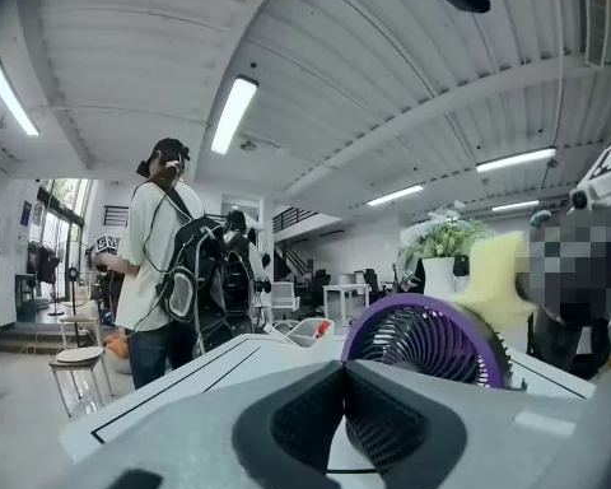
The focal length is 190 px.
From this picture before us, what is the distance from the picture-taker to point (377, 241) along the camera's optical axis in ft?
15.75

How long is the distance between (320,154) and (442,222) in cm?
295.7

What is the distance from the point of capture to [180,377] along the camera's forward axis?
33.6 cm

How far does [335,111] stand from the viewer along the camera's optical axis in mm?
2067

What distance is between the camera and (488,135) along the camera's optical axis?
1793 millimetres

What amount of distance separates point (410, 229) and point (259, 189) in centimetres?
389.6

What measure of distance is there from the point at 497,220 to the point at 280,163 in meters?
5.46

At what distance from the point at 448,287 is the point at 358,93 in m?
2.25

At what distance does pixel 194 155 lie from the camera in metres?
2.58

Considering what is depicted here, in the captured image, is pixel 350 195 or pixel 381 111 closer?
pixel 381 111

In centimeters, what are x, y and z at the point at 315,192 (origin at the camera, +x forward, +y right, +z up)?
(432.1, 19.7, 116.5)

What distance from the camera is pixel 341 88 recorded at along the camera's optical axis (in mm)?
1729

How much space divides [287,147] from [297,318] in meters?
3.25

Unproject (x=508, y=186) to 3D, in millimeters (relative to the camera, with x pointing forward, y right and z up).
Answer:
(2757, 4314, 1449)

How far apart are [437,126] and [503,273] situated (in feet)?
9.48

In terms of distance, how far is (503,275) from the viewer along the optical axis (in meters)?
0.09

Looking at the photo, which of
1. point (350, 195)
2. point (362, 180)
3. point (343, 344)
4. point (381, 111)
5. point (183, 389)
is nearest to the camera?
point (183, 389)

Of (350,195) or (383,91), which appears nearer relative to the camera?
(383,91)

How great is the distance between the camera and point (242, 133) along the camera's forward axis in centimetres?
246.5

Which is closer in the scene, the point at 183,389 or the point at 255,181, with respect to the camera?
the point at 183,389

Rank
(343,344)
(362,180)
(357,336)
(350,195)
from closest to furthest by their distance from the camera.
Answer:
(357,336) → (343,344) → (362,180) → (350,195)

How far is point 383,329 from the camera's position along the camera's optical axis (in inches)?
6.48

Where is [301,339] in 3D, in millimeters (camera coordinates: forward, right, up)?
(432, -16, -227)
